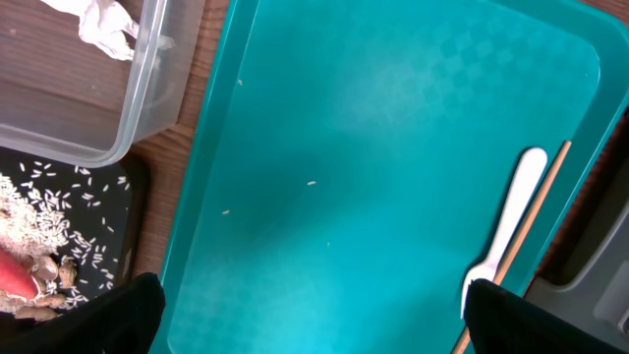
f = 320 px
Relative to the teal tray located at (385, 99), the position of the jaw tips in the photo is lower.
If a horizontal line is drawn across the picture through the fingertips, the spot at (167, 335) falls below it.
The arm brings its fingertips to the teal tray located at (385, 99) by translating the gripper 5.5 centimeters right, 1.7 centimeters up and 18.0 centimeters forward.
